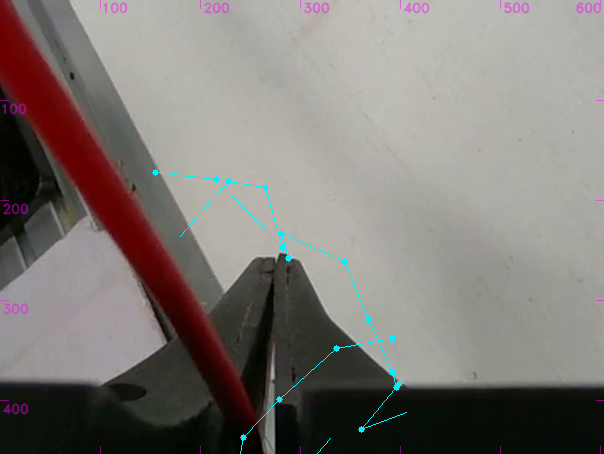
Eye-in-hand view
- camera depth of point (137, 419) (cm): 4.0
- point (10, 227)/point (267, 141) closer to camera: point (267, 141)
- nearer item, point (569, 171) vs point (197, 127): point (569, 171)
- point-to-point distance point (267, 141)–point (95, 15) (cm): 13.8
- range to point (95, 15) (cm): 34.9
